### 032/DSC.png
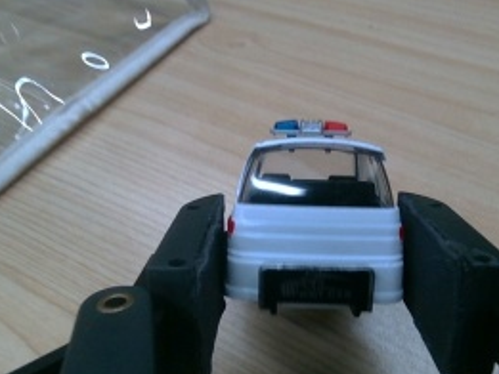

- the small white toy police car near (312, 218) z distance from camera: 84 mm
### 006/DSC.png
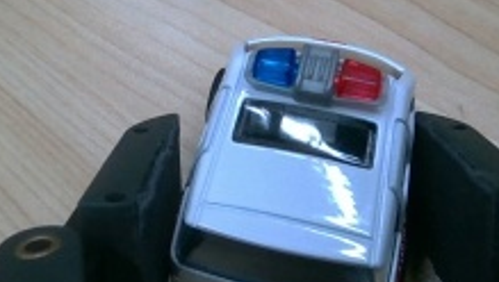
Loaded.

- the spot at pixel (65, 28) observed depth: 136 mm
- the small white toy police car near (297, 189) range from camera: 73 mm
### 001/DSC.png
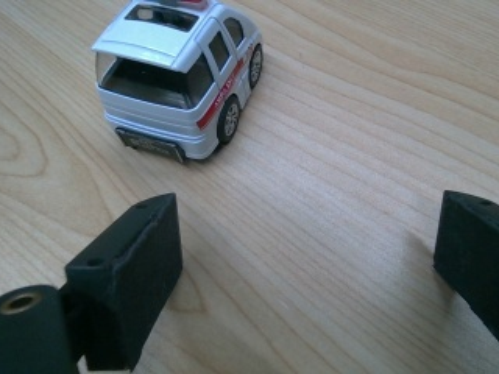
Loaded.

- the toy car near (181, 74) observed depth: 98 mm
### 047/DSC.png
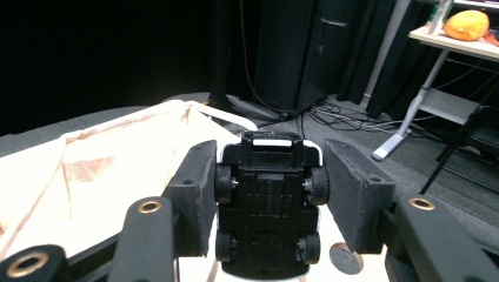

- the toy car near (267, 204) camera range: 95 mm
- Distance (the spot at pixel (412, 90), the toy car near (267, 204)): 2061 mm
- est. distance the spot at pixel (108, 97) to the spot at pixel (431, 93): 1959 mm
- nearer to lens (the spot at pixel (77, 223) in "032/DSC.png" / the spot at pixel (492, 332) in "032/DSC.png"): the spot at pixel (492, 332) in "032/DSC.png"
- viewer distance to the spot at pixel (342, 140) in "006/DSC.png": 77 mm
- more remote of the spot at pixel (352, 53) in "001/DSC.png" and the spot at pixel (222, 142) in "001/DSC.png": the spot at pixel (352, 53) in "001/DSC.png"
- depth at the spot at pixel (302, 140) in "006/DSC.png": 78 mm
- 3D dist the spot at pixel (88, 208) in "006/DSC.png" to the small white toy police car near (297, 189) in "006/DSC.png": 29 mm
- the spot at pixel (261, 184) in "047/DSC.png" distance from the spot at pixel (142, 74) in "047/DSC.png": 1702 mm
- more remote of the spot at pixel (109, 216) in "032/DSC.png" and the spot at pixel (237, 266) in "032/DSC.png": the spot at pixel (109, 216) in "032/DSC.png"
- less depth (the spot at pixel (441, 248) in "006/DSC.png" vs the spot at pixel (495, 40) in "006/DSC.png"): the spot at pixel (441, 248) in "006/DSC.png"
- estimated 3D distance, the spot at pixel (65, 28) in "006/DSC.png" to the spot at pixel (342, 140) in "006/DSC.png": 93 mm
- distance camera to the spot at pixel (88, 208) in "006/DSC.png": 66 mm
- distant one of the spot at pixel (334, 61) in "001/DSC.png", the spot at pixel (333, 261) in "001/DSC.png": the spot at pixel (334, 61) in "001/DSC.png"
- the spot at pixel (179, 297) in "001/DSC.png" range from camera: 100 mm
